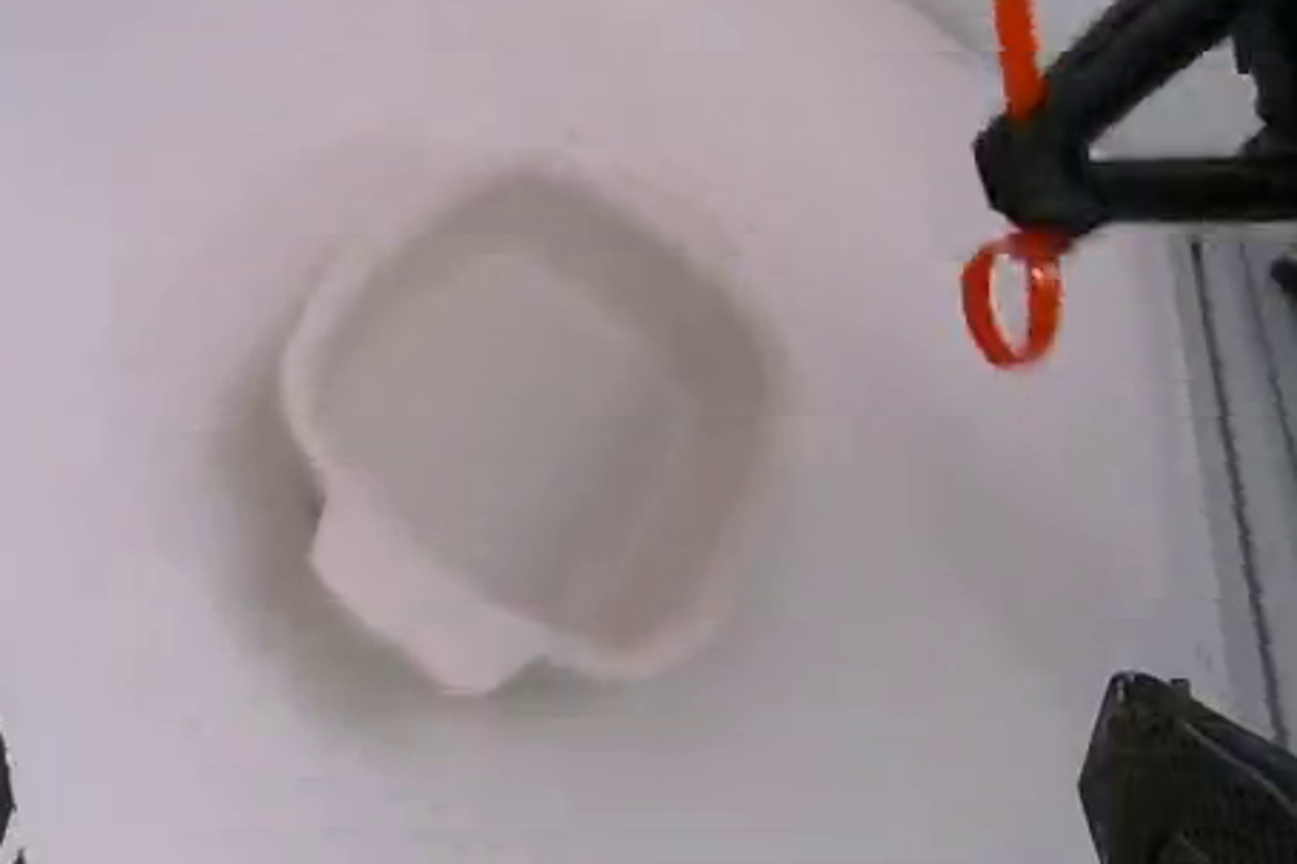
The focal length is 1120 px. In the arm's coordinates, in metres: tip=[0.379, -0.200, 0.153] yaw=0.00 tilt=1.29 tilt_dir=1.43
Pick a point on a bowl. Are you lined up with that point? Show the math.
Bowl: at (537, 426)
Spot straight below the gripper: below the image
Gap right in the image ≈ 0.080 m
Gap up in the image ≈ 0.208 m
Image right, in the arm's axes = (cos(yaw), sin(yaw)) = (cos(0.00), sin(0.00)) = (1.000, 0.000)
Image up, in the arm's axes = (-sin(yaw), cos(yaw)) = (0.000, 1.000)
Move = gap right · image right + gap up · image up = 0.080 · (1.000, 0.000) + 0.208 · (0.000, 1.000) = (0.080, 0.208) m
New position = tip + move = (0.379, -0.200) + (0.080, 0.208) = (0.459, 0.008) m
Length of the move = √(0.080² + 0.208²) = 0.223 m
Lined up (within 0.02 m)? 0.223 ≥ 0.02, so no
